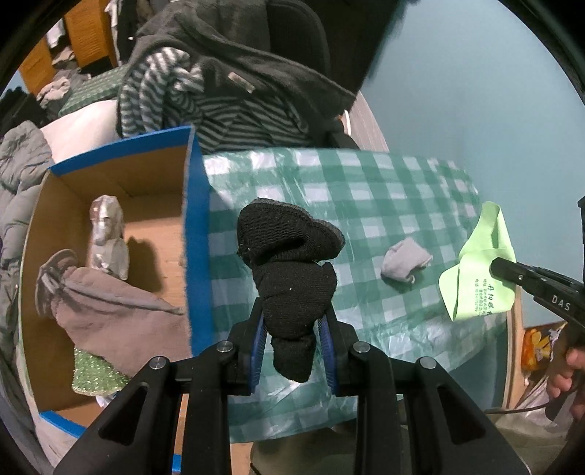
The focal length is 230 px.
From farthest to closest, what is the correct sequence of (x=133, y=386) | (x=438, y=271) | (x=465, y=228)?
(x=465, y=228) > (x=438, y=271) > (x=133, y=386)

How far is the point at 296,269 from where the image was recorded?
0.101m

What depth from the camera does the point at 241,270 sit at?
0.258 m

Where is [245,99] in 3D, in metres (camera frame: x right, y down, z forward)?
(-0.101, -0.321, 0.410)

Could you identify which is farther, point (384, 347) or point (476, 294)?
point (384, 347)

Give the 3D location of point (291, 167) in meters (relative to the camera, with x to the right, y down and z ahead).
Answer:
(0.001, -0.116, 0.315)

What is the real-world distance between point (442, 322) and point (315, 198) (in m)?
0.273

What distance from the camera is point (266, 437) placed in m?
0.193

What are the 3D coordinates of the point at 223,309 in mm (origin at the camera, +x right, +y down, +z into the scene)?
(-77, 72, 241)

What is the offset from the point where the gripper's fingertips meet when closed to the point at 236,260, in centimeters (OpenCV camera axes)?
(-6.5, -1.7, 13.1)

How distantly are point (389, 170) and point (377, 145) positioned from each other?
2.019ft

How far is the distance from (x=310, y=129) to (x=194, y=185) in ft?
1.260

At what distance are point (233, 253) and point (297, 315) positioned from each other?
0.185 meters

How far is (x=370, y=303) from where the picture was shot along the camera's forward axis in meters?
0.268

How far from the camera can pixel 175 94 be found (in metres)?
0.308

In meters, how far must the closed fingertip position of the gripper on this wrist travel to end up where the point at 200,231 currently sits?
0.131

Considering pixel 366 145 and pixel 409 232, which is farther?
pixel 366 145

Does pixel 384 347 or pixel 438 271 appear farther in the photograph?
pixel 438 271

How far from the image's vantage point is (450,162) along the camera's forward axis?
1.299 ft

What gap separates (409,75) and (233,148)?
0.668 m

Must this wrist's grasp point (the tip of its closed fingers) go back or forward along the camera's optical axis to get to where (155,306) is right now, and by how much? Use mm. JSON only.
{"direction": "forward", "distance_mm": 58}

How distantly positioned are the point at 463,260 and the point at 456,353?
0.188 meters

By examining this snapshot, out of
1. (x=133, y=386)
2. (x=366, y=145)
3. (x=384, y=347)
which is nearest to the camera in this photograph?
(x=133, y=386)

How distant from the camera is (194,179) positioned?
0.186m

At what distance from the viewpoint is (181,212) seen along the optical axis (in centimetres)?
26.6

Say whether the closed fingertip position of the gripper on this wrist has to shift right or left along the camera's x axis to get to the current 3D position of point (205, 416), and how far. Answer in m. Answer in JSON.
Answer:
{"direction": "left", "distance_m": 0.023}

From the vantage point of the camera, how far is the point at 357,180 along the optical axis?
1.075 feet
